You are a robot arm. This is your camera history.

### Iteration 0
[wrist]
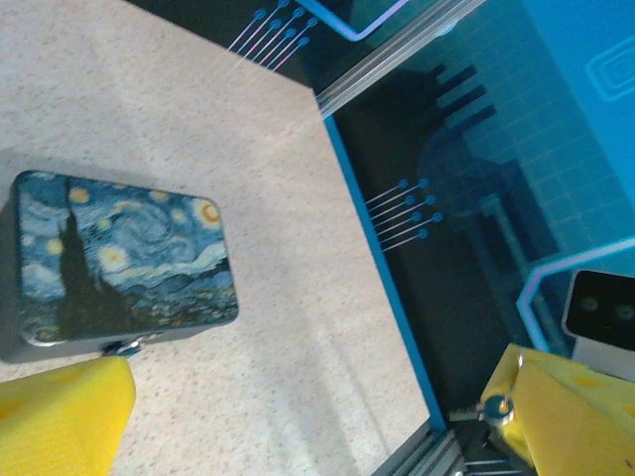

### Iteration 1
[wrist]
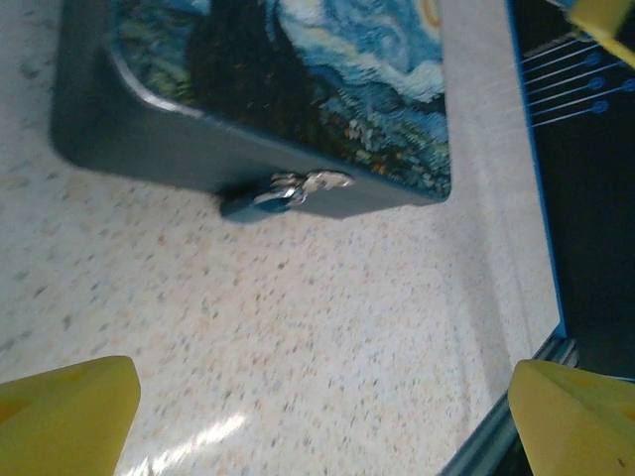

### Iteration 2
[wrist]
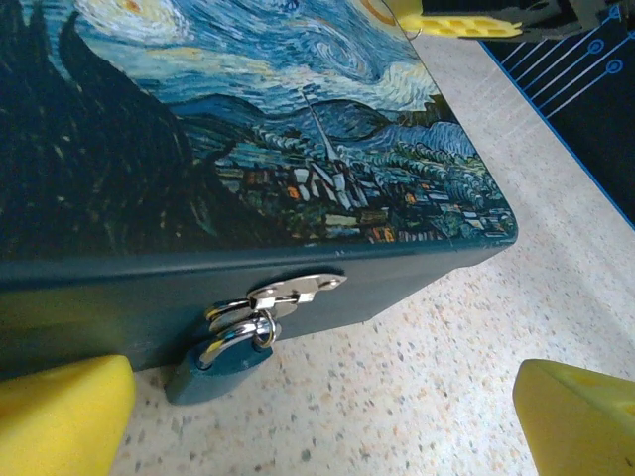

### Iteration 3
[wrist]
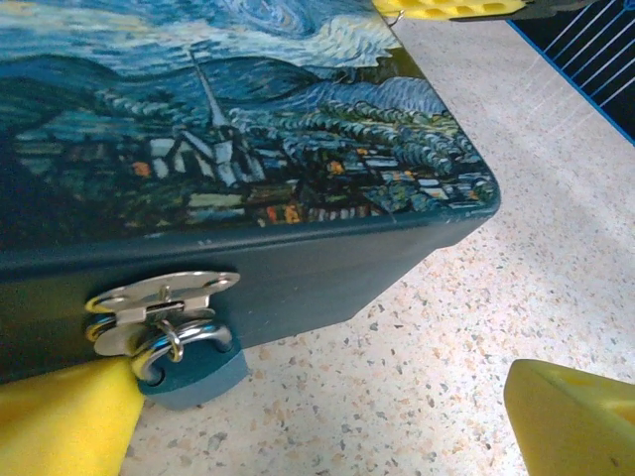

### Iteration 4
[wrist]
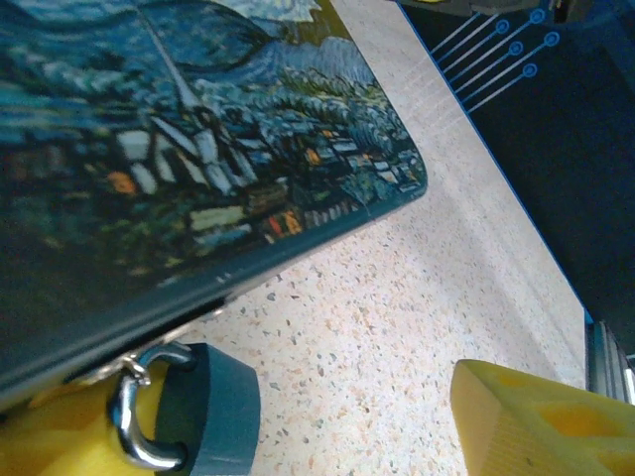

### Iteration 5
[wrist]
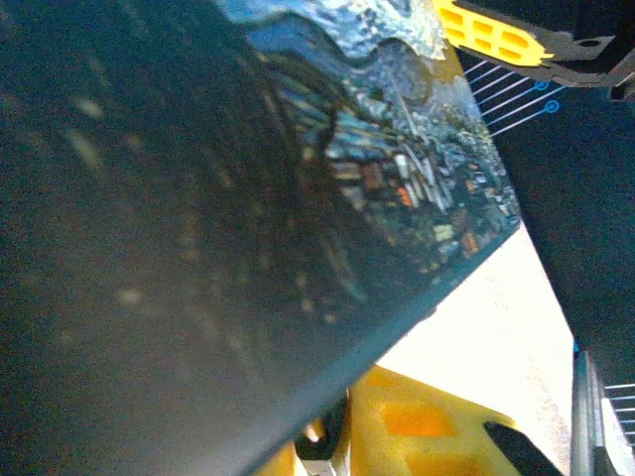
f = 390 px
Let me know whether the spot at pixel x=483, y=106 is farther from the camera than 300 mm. Yes
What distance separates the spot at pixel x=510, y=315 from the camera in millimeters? Approximately 339 mm
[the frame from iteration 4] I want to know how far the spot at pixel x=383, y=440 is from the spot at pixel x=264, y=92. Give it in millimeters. Approximately 143 mm
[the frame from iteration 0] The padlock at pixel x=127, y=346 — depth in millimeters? Approximately 315 mm
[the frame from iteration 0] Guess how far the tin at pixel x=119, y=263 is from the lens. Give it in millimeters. Approximately 299 mm
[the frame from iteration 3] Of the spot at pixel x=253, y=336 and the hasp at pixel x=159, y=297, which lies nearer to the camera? The hasp at pixel x=159, y=297
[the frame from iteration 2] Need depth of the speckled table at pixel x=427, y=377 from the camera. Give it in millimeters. Approximately 172 mm
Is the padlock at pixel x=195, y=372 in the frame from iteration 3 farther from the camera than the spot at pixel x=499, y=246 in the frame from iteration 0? No
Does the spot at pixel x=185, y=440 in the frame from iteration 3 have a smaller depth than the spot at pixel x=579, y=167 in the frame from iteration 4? Yes
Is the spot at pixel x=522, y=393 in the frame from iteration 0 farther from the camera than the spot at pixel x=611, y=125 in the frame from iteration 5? No
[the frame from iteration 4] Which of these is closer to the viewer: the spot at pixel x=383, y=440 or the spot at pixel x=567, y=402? The spot at pixel x=567, y=402
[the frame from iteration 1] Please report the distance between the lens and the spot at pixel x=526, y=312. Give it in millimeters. Approximately 491 mm
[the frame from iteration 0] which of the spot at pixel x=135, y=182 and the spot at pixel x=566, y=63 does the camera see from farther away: The spot at pixel x=566, y=63
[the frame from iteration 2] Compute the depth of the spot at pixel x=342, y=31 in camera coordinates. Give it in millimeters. Approximately 128 mm
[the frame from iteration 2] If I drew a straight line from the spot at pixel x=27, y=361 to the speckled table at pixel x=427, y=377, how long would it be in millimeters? Approximately 149 mm
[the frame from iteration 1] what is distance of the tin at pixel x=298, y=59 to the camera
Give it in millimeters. Approximately 133 mm
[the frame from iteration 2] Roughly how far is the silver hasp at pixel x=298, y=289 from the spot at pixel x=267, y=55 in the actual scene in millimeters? Approximately 59 mm
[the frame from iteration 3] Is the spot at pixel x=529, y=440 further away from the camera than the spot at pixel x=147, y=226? Yes
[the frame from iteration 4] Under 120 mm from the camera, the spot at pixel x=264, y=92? Yes
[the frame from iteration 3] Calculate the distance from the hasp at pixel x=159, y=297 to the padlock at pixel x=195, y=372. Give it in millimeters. Approximately 34 mm
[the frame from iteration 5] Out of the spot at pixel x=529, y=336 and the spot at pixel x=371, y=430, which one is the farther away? The spot at pixel x=529, y=336
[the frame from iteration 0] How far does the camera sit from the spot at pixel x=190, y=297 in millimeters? Approximately 334 mm
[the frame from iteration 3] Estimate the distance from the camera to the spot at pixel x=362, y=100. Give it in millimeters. Approximately 93 mm
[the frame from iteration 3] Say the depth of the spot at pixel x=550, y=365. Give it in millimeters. Approximately 85 mm
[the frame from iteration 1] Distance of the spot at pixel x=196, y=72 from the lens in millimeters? Approximately 104 mm
